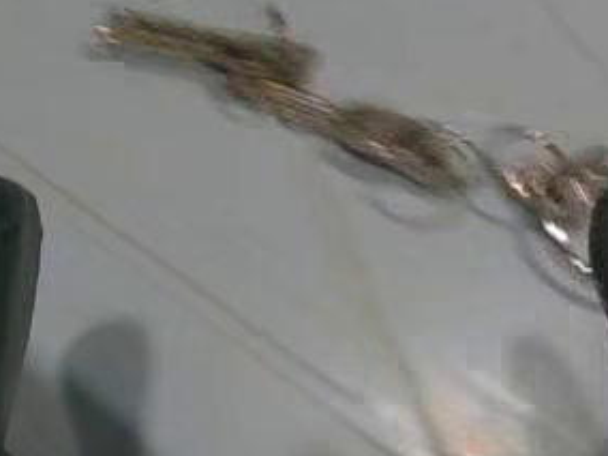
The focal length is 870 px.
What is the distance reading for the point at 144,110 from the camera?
0.213 m

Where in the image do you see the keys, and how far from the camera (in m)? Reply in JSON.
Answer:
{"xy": [326, 110], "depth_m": 0.227}

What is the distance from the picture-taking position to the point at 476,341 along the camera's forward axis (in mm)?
185

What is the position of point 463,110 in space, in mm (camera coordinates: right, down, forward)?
(44, -33, 244)

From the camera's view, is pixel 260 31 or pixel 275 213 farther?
pixel 260 31

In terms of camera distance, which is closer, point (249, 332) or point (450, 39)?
point (249, 332)

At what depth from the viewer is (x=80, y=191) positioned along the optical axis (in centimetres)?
18.9

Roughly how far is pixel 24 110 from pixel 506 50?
155mm

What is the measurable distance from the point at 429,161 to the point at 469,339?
0.055 meters

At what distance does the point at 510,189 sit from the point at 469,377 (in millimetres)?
62

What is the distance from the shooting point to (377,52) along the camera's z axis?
0.257m

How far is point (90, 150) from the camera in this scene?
7.83 inches

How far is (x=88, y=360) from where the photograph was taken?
0.158 metres

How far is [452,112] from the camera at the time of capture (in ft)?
0.796

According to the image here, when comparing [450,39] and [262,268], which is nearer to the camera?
[262,268]

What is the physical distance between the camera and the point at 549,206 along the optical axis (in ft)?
0.720

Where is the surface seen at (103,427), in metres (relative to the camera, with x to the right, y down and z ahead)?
(-0.035, 0.035, 0.154)

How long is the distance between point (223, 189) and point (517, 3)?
0.530 ft
